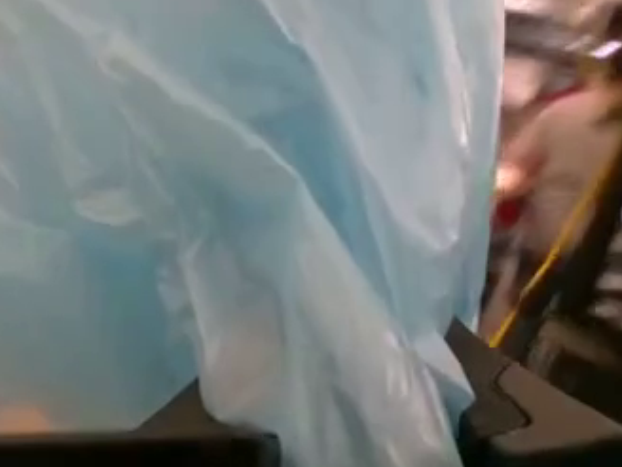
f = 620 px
What's the range from the camera to pixel (575, 418) (centimeters)? Roughly is fine.
Answer: 6 cm
What depth would a depth sensor at the camera report for pixel (535, 399) (centimeters)? Roughly is fine.
Answer: 7 cm
What distance separates pixel (611, 460) from the camera (centimeters)? Roughly is fine.
Answer: 4 cm
Which is closest to the camera between pixel (607, 462) and pixel (471, 441)?
Answer: pixel (607, 462)
Camera distance of pixel (465, 344) (centimeters)? Roughly is fine.
Answer: 8 cm
What depth does the camera see pixel (490, 382) at (centimeters)? Roughly is fine.
Answer: 7 cm
Roughly how far is pixel (575, 418) from pixel (611, 460) in the actual scene (centimeters)? Roughly is fine.
Answer: 2 cm
In three-dimensional space, how far apart are pixel (490, 382) and pixel (607, 462) (centimeters)? Roughly is fine.
Answer: 3 cm
